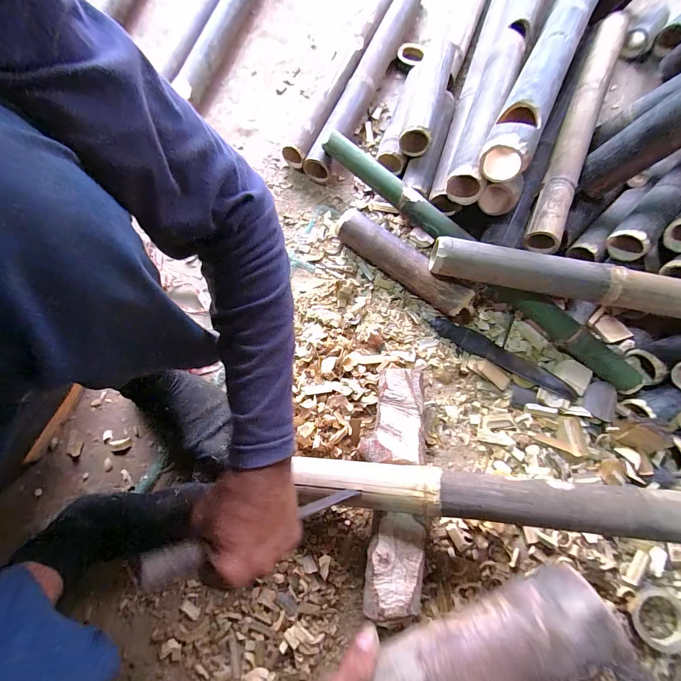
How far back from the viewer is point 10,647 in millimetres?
239

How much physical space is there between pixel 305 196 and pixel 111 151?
527 millimetres

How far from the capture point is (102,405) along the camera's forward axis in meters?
0.520

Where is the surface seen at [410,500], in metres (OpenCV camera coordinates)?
(0.088, 0.200, 0.413)

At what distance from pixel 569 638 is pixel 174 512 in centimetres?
42.1

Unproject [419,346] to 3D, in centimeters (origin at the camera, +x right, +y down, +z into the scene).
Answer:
(13.6, 1.0, 57.0)

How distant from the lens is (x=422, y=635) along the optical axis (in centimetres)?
27.0

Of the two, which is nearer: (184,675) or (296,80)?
(184,675)

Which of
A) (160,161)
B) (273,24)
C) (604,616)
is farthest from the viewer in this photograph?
(273,24)

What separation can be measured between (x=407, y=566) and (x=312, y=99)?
2.869 feet

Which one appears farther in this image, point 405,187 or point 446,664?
point 405,187

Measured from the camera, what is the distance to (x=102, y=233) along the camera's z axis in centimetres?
15.2

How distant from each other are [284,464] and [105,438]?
366mm

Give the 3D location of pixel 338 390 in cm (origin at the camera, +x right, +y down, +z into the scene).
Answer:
(-0.4, 8.0, 52.4)

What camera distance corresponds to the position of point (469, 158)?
0.503 m

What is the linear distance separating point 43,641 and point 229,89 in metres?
0.925

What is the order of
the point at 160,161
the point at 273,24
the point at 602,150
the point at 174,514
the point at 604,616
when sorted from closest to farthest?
the point at 160,161
the point at 604,616
the point at 174,514
the point at 602,150
the point at 273,24

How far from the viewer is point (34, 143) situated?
13.1cm

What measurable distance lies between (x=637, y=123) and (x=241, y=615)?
939 mm

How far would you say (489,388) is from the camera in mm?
554

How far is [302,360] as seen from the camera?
55.1 centimetres

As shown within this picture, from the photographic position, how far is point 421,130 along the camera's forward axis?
572mm

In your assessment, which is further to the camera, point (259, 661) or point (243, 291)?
point (259, 661)
